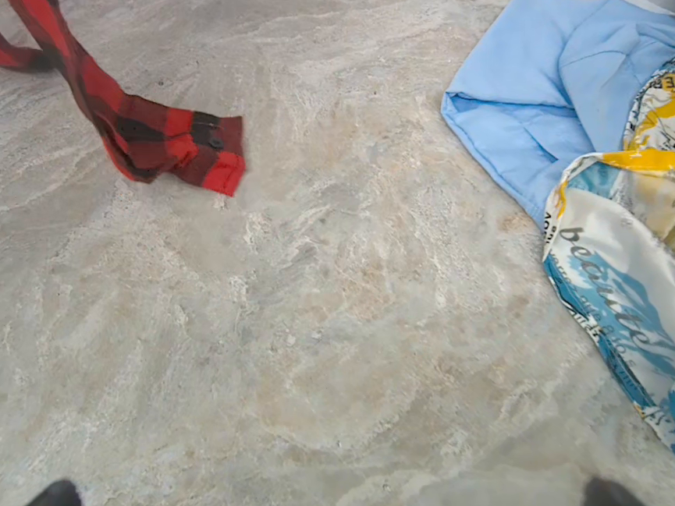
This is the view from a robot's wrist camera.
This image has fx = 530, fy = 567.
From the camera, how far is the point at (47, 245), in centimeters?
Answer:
37.5 centimeters
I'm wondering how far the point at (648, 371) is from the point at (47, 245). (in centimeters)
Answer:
40.5 centimeters
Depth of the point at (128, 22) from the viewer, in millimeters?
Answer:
504 millimeters
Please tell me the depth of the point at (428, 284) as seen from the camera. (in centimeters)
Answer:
36.0 centimeters
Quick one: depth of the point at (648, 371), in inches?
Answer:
12.9 inches
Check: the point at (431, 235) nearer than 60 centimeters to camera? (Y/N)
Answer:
Y
